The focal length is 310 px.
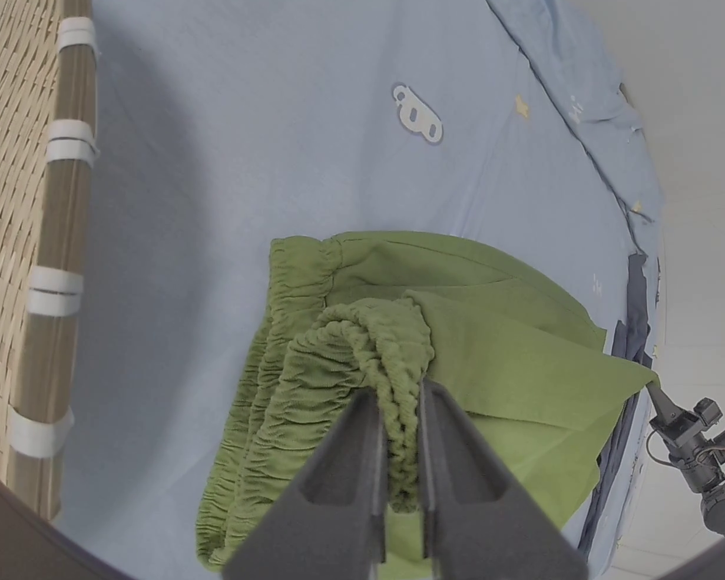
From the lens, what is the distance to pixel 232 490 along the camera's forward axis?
12.7 centimetres

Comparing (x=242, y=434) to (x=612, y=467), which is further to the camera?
(x=612, y=467)

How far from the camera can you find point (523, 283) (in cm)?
22.3

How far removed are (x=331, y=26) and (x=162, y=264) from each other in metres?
0.176

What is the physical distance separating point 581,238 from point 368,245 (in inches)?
14.88

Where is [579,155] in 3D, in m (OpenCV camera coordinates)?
(0.355, -0.208, 0.388)

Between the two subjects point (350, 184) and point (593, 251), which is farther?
point (593, 251)

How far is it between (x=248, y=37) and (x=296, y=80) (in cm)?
3.8

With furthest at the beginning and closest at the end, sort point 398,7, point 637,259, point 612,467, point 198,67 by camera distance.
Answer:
point 637,259 > point 612,467 > point 398,7 > point 198,67

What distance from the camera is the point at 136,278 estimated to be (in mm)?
115

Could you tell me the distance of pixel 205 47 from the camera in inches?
4.62

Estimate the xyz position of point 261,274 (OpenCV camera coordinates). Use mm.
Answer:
(-48, -7, 143)

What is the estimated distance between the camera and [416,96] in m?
0.193

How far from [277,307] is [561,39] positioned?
532mm

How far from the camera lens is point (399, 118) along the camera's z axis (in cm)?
18.6

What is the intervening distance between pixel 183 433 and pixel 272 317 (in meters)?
0.068

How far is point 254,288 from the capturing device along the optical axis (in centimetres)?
14.2

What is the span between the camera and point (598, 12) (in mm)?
695

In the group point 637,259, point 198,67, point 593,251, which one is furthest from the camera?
point 637,259

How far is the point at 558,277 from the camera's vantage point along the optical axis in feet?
1.039

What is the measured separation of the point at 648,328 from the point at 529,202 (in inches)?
23.63

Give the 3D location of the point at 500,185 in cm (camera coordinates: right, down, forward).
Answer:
(12.8, -9.4, 25.1)

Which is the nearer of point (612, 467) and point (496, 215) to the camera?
point (496, 215)
